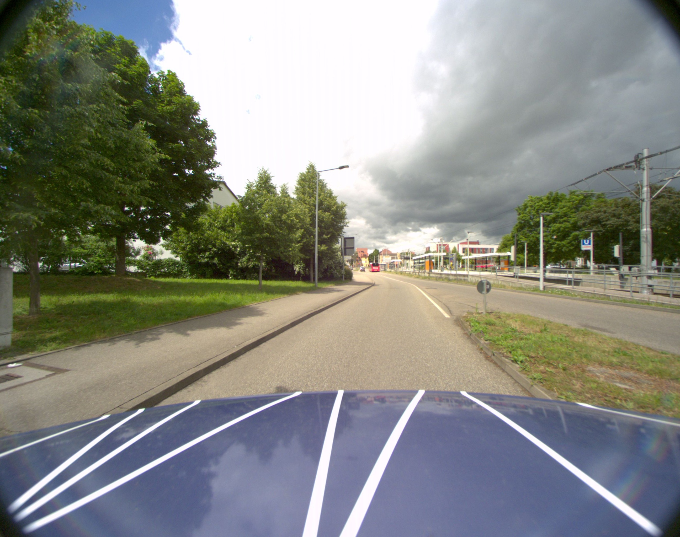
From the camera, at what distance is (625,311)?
789cm

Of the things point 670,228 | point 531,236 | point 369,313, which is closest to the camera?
point 369,313

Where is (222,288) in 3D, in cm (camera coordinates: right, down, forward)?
(-700, 101, 1405)

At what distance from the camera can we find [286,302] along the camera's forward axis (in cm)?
1049

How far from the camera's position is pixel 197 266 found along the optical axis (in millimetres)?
20879

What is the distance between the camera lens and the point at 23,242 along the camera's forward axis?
4.99 meters

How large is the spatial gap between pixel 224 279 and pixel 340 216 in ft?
38.5

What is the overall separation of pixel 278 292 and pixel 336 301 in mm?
3326

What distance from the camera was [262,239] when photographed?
1234cm

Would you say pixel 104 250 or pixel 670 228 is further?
pixel 670 228

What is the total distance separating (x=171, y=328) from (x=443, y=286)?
17.5 meters

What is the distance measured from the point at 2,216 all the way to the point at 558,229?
152ft

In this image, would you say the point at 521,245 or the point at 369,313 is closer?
the point at 369,313

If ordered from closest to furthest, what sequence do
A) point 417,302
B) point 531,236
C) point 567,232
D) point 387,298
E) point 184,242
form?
point 417,302
point 387,298
point 184,242
point 567,232
point 531,236

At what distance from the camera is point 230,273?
2119 centimetres

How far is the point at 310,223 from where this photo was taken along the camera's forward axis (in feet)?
62.5

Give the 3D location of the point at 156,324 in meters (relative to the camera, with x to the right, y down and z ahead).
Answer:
(-4.66, 1.34, 6.02)

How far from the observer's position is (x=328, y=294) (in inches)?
547

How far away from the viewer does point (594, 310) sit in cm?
819

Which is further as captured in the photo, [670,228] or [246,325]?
[670,228]

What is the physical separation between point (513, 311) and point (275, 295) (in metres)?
9.88

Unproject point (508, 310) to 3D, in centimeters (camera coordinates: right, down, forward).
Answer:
(595, 140, 848)

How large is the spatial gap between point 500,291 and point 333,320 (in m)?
11.8
